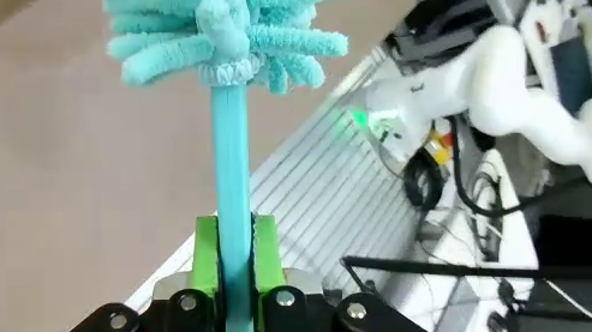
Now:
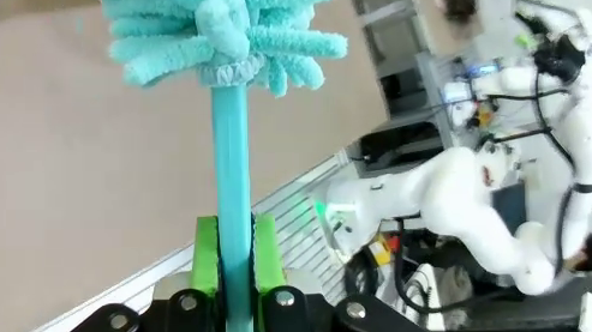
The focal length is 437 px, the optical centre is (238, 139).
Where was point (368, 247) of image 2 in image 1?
[423, 148]
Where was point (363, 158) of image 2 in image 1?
[409, 33]
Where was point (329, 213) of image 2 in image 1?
[372, 123]
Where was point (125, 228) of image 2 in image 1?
[132, 229]
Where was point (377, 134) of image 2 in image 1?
[419, 6]
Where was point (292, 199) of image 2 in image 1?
[329, 116]
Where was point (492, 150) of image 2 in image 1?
[543, 1]
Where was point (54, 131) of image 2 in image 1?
[27, 157]
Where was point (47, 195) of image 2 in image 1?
[41, 225]
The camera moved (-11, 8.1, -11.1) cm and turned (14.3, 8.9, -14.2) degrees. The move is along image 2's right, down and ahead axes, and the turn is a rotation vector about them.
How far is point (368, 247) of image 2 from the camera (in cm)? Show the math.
Same point in image 1: (423, 148)
Lens distortion: too large to triangulate
Depth by eye ≈ 120.3 cm
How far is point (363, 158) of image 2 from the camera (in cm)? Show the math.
Same point in image 1: (409, 33)
Lens distortion: too large to triangulate
Depth by eye ≈ 241.0 cm
